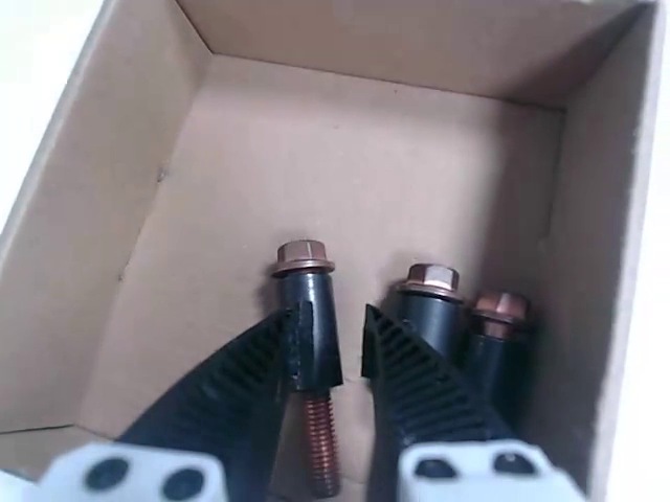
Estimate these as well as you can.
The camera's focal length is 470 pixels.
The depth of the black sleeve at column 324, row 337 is 14 centimeters.
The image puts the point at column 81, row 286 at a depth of 16 centimeters.
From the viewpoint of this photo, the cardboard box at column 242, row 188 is 18 centimeters away.
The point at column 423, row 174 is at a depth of 17 centimeters.
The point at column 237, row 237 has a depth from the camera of 17 centimeters.
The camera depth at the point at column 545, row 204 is 16 centimeters.
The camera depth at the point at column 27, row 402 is 14 centimeters.
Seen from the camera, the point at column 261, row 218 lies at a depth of 17 centimeters.
